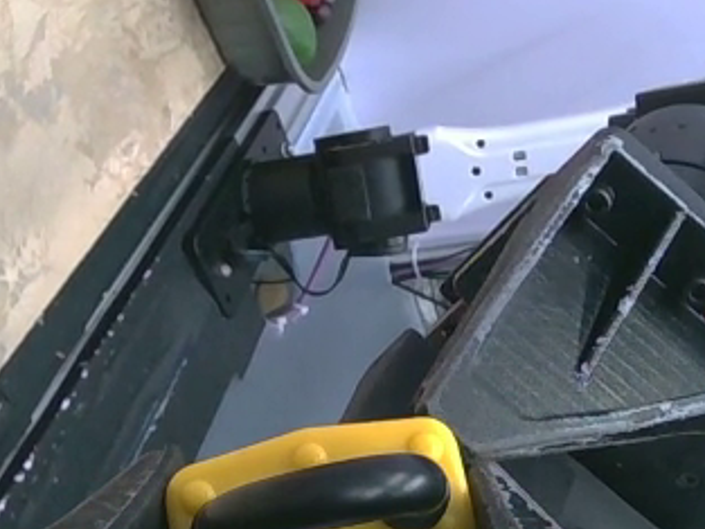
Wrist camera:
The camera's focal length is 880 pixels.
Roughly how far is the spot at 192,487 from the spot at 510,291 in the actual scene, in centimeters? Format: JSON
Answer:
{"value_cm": 7.1}
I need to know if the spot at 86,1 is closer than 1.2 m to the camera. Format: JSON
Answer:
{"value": true}
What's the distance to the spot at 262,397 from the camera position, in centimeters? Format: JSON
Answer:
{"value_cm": 66.4}
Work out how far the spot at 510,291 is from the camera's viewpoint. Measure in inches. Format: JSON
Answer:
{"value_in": 6.5}
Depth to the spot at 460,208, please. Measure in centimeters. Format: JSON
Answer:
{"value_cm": 60.5}
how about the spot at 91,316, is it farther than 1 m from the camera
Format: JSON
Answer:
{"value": false}
